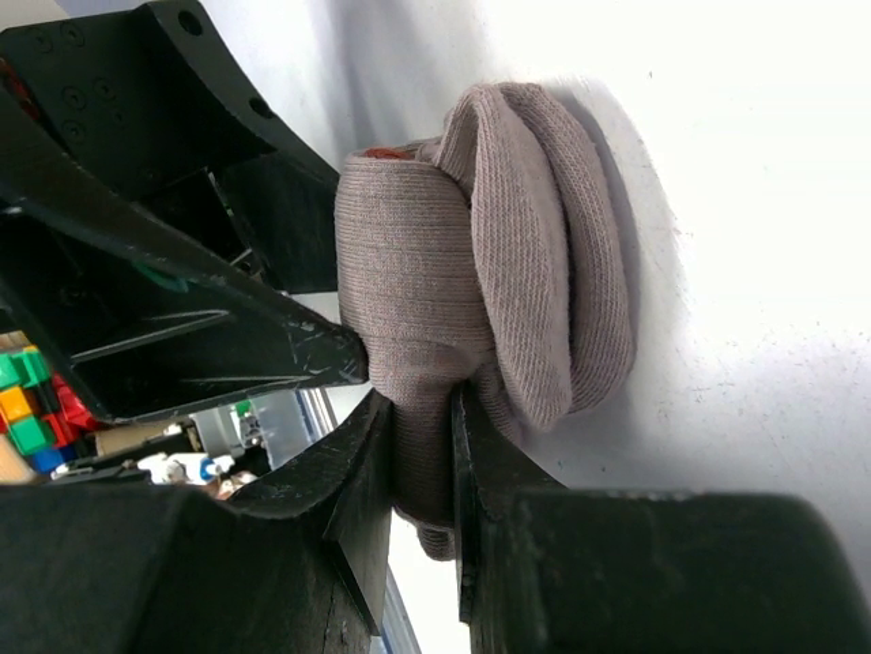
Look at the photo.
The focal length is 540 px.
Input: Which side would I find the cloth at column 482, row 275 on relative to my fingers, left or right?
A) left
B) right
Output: B
